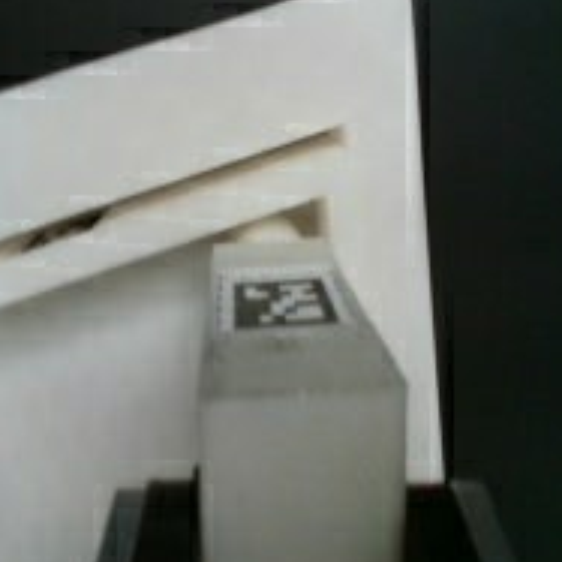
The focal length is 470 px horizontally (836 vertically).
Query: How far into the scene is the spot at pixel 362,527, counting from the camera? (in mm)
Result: Looks like 71 mm.
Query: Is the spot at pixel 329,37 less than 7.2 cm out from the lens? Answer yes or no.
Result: no
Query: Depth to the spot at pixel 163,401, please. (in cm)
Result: Its depth is about 15.6 cm.
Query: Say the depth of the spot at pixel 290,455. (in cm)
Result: Roughly 6.9 cm.
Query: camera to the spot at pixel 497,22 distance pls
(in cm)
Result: The depth is 15.2 cm.
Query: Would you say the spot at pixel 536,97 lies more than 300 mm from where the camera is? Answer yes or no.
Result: no
